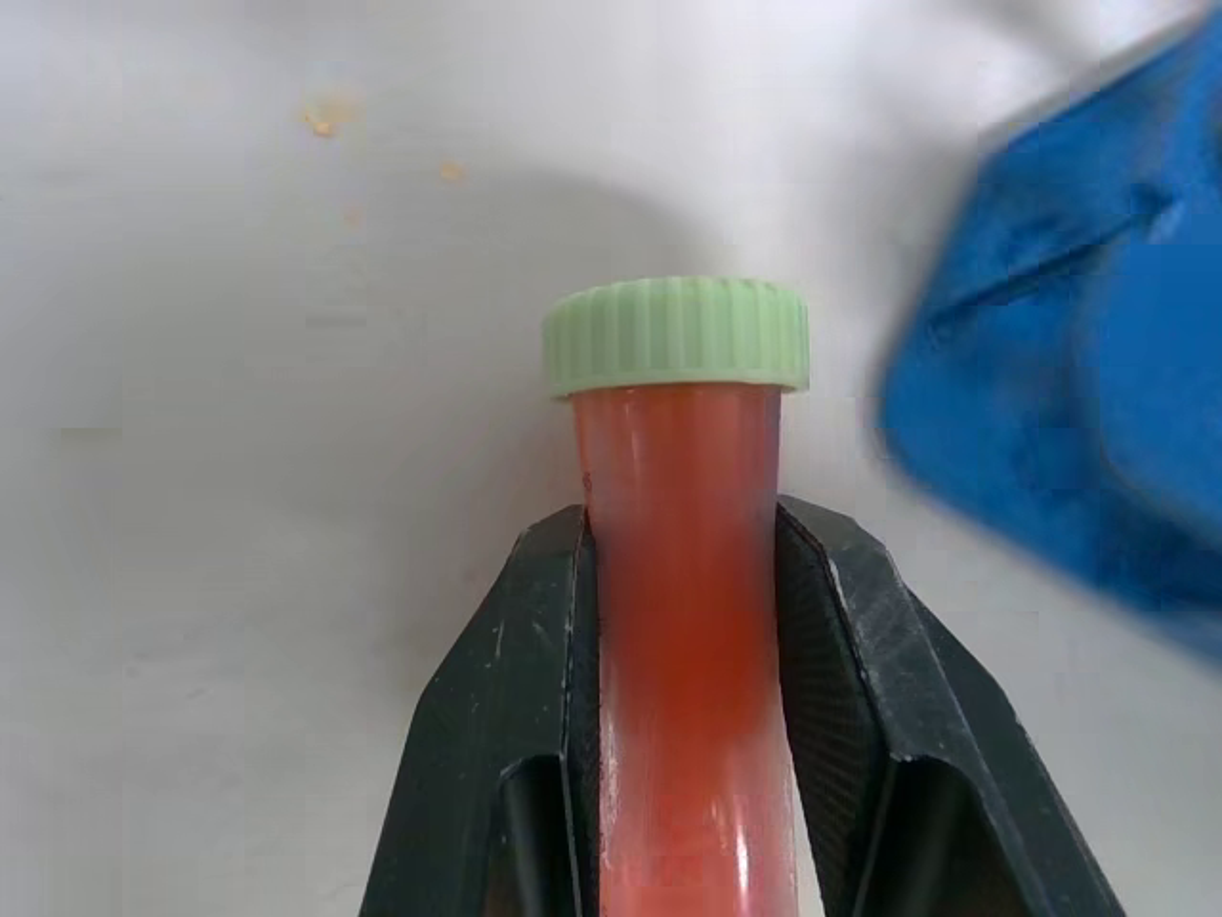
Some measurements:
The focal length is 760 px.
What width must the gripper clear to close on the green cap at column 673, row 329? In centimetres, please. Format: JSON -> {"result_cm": 1.1}
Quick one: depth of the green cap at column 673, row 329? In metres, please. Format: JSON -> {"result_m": 0.081}
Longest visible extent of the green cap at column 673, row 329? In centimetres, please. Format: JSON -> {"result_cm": 3.1}
